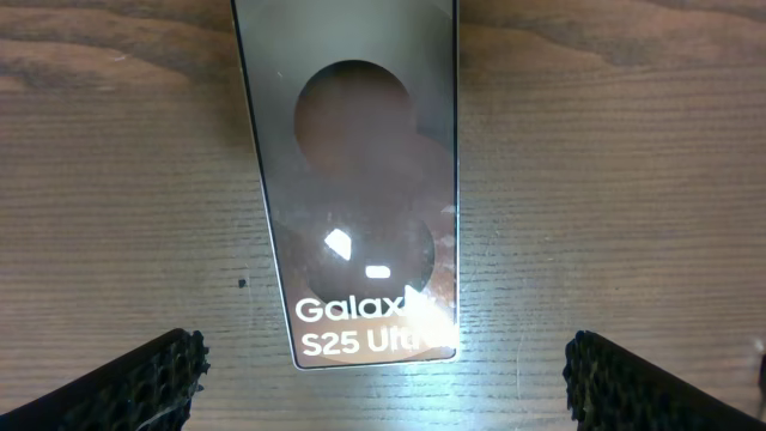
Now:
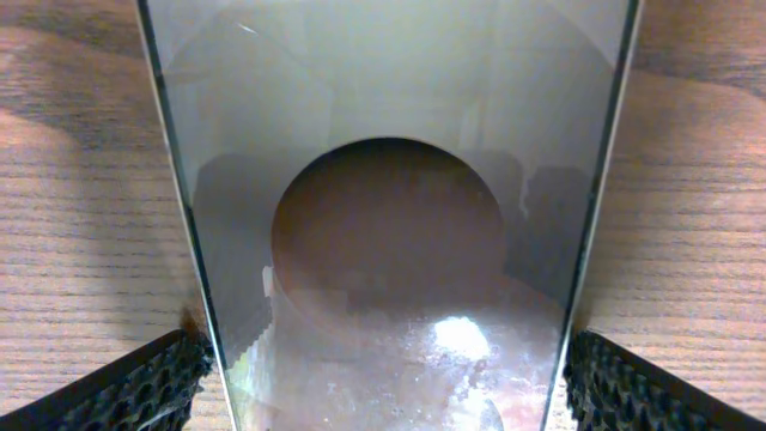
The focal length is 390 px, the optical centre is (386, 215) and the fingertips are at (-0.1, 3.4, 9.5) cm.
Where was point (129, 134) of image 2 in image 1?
[218, 74]
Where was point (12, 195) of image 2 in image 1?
[154, 112]
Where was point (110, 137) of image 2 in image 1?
[208, 76]
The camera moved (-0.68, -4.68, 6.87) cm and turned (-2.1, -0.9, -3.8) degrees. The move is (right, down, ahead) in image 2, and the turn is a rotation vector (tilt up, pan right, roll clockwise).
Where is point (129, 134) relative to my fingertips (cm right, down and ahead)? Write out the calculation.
Same point in image 1: (218, 74)
Lens distortion: small
Corrected for the turn = (218, 74) rotated by (2.1, 0.9, 3.8) degrees = (233, 48)
Parallax in x = 233 - 129 = 104 px
Pixels from centre = 233 - 386 = -153 px
Depth = (focal length × move right - pixels from centre × move ahead) / parallax = (390 × (-0.68) - (-153) × 6.87) / 104 = (-265.2 - (-1051.11)) / 104 = 785.91 / 104 = 7.6 cm
Right of the camera = (x - centre x) × depth / focal length = (129 - 386) × 7.6 / 390 = -5.0 cm
Down from the camera = (y - centre y) × depth / focal length = (134 - 215) × 7.6 / 390 = -1.6 cm
Offset = (right, down, depth) - fingertips = (-5.0, -1.6, 7.6) - (-0.1, 3.4, 9.5) = (-4.9, -5.0, -1.9) cm
Between the fingers? no
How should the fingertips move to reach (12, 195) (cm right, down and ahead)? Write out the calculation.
Same point in image 1: (154, 112)
Lens distortion: small
Corrected for the turn = (154, 112) rotated by (2.1, 0.9, 3.8) degrees = (167, 83)
Parallax in x = 167 - 12 = 155 px
Pixels from centre = 167 - 386 = -219 px
Depth = (focal length × move right - pixels from centre × move ahead) / parallax = (390 × (-0.68) - (-219) × 6.87) / 155 = (-265.2 - (-1504.53)) / 155 = 1239.33 / 155 = 8.0 cm
Right of the camera = (x - centre x) × depth / focal length = (12 - 386) × 8.0 / 390 = -7.7 cm
Down from the camera = (y - centre y) × depth / focal length = (195 - 215) × 8.0 / 390 = -0.4 cm
Offset = (right, down, depth) - fingertips = (-7.7, -0.4, 8.0) - (-0.1, 3.4, 9.5) = (-7.6, -3.8, -1.5) cm
Between the fingers? no
